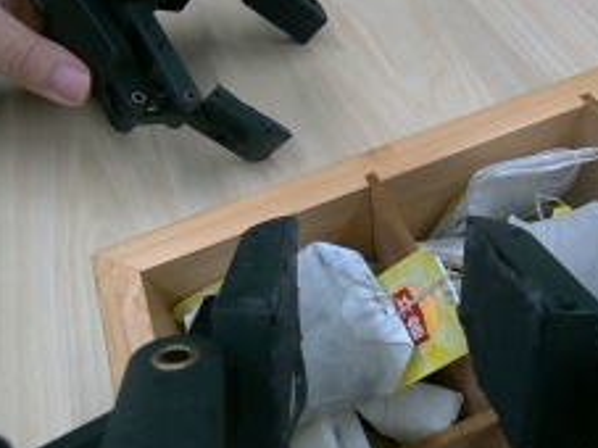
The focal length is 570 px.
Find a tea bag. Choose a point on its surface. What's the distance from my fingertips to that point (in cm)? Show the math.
Where the fingertips would meet: pixel (376, 257), depth: about 11.2 cm
Tea bag: pixel (356, 346), depth: about 13.2 cm
Ahead = object depth - fingertip depth = 13.2 - 11.2 = 2.0 cm
Right of the fingertips: about -0.3 cm
Down from the fingertips: about 2.2 cm
Total distance = sqrt(ahead^2 + right^2 + down^2) = sqrt(2.0^2 + (-0.3)^2 + 2.2^2) = 3.0 cm
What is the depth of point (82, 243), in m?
0.25
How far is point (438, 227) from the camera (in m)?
0.18
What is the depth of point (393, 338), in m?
0.13
